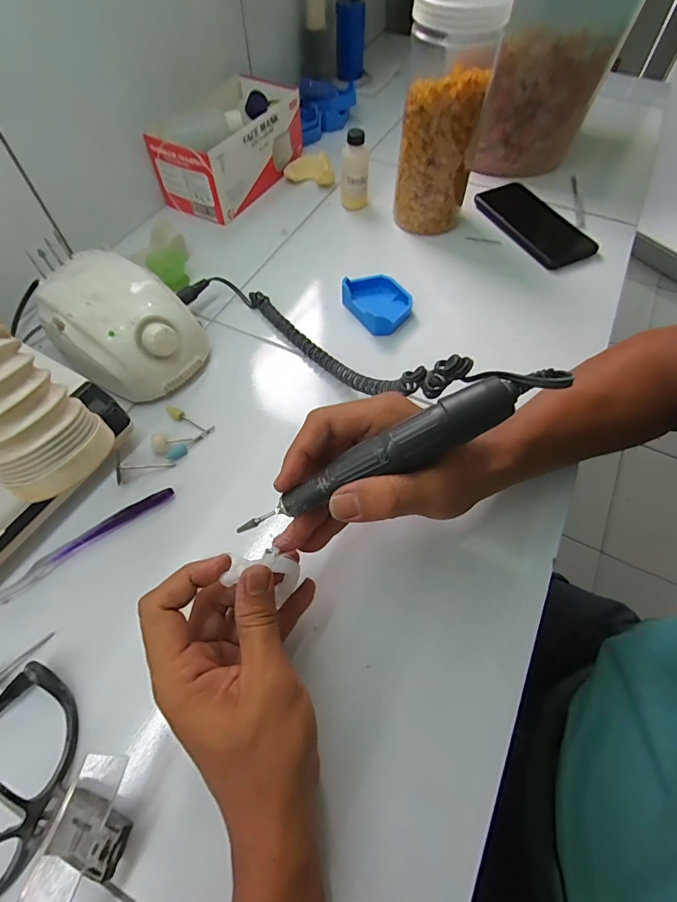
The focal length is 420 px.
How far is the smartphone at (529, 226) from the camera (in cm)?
55.2
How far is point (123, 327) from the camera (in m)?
0.36
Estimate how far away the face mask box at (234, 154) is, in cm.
57.4
